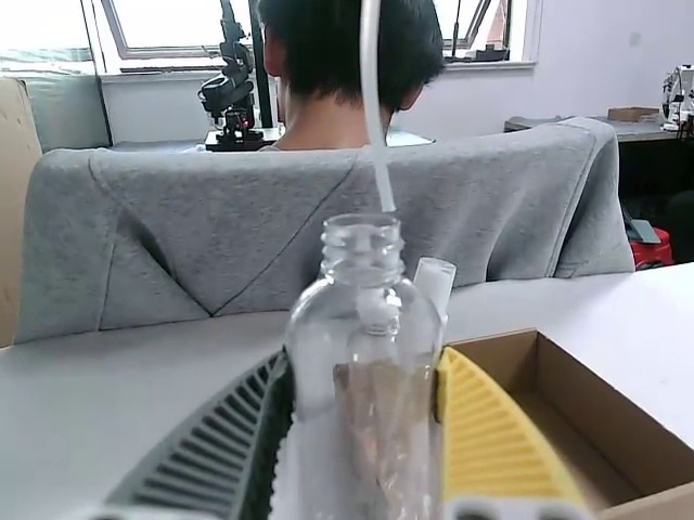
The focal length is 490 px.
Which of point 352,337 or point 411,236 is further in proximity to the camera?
point 411,236

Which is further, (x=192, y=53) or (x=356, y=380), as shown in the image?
(x=192, y=53)

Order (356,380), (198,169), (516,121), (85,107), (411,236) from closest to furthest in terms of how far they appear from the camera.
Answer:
(356,380) < (198,169) < (411,236) < (85,107) < (516,121)

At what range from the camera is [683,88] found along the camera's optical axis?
1861mm

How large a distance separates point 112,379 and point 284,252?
183 mm

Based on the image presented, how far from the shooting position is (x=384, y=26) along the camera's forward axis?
444mm

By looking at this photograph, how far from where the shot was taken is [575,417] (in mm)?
324

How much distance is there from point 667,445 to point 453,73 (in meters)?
2.227

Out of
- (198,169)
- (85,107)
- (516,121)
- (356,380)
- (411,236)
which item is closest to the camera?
(356,380)

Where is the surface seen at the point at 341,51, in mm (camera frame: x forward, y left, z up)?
(459, 7, 196)

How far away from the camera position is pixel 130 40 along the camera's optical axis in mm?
1837

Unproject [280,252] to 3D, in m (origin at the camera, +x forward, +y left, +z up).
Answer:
(0.402, 0.056, 0.007)

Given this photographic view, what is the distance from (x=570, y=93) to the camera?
7.690 ft

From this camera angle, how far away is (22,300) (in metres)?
0.414

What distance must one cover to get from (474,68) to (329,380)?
2.387 metres

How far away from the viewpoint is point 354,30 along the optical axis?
0.449 meters

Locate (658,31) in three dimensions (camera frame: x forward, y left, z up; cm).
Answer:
(228.5, -145.2, 107.4)

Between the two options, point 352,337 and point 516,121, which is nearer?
point 352,337

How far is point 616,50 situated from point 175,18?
1.963 meters

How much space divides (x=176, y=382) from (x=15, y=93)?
0.920 m

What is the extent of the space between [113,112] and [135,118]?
0.249 feet

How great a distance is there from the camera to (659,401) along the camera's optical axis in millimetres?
351

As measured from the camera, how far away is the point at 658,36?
2.292 meters
